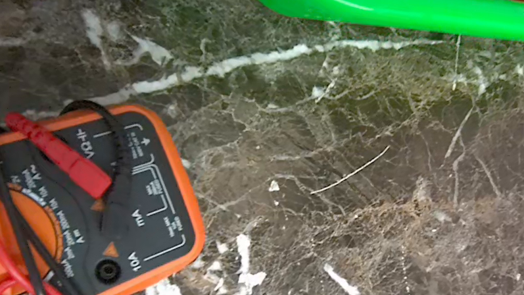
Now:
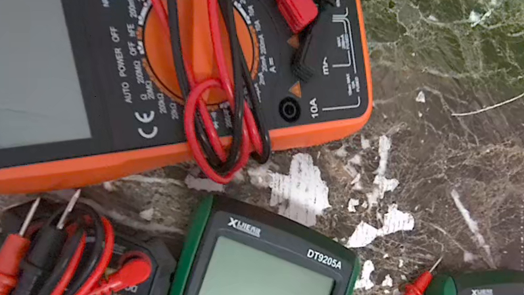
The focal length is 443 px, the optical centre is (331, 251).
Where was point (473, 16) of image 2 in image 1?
[316, 92]
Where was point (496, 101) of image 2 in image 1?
[356, 166]
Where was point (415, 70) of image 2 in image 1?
[262, 162]
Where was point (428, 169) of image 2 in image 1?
[295, 252]
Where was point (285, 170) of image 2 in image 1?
out of view
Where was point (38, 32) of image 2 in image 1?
out of view
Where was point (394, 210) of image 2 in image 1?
out of view
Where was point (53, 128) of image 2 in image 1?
out of view
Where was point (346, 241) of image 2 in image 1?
out of view
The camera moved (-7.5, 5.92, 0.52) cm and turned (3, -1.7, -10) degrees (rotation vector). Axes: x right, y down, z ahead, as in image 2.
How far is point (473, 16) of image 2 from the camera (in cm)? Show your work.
Match in image 1: (316, 92)
Lens distortion: small, but non-square pixels can throw off triangulation
Depth by eye: about 27.6 cm
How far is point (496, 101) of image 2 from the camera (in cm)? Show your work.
Match in image 1: (356, 166)
Lens distortion: small, but non-square pixels can throw off triangulation
Depth by eye: about 28.8 cm
